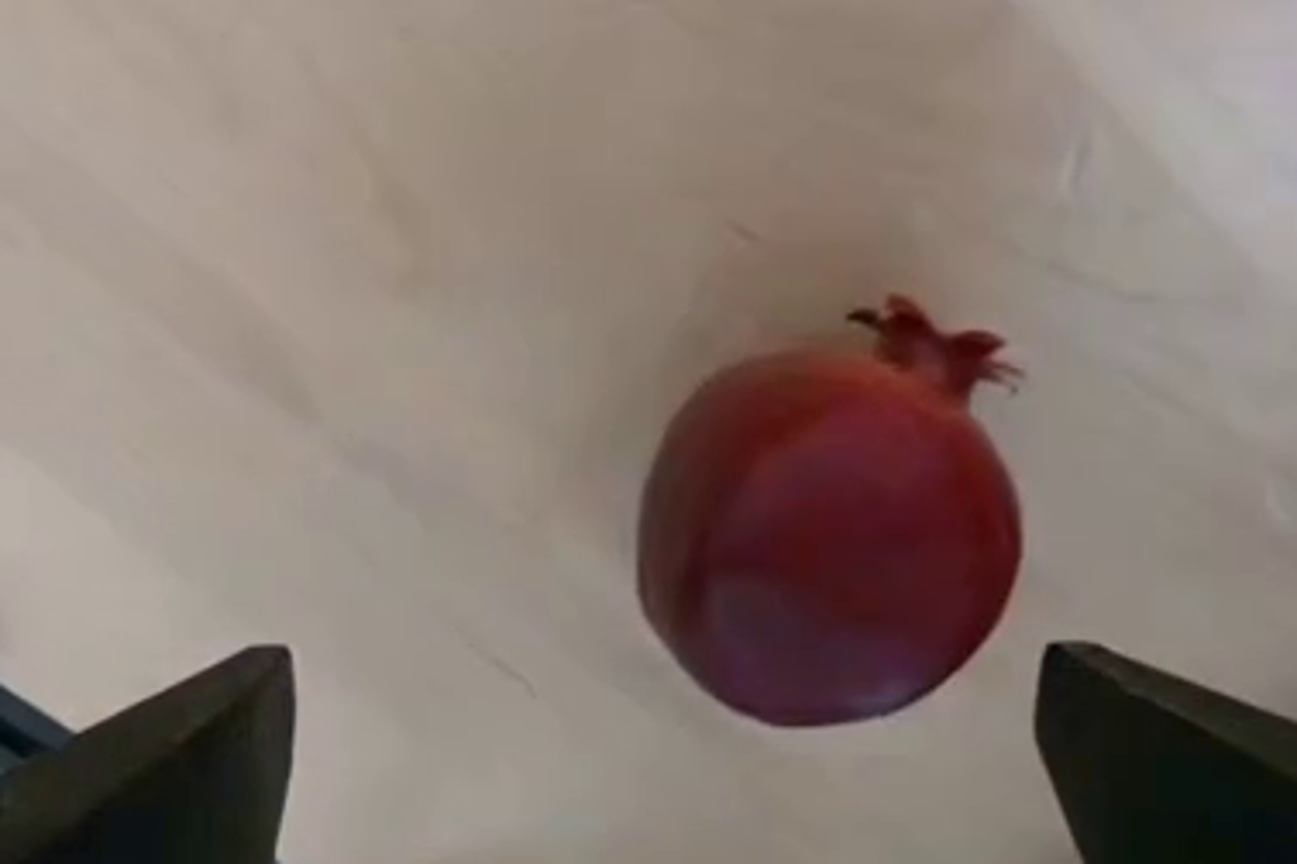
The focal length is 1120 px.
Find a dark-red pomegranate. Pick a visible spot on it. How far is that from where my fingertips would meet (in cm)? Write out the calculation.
Where the fingertips would meet: at (665, 688), depth ≈ 10.9 cm
Dark-red pomegranate: at (827, 535), depth ≈ 12.3 cm
Ahead = object depth - fingertip depth = 12.3 - 10.9 = 1.4 cm
Right of the fingertips ≈ 1.9 cm
Down from the fingertips ≈ -1.4 cm
Total distance = sqrt(ahead^2 + right^2 + down^2) = sqrt(1.4^2 + 1.9^2 + (-1.4)^2) = 2.7 cm
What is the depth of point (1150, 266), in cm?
14.0
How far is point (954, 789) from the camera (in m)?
0.18
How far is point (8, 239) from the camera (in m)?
0.16
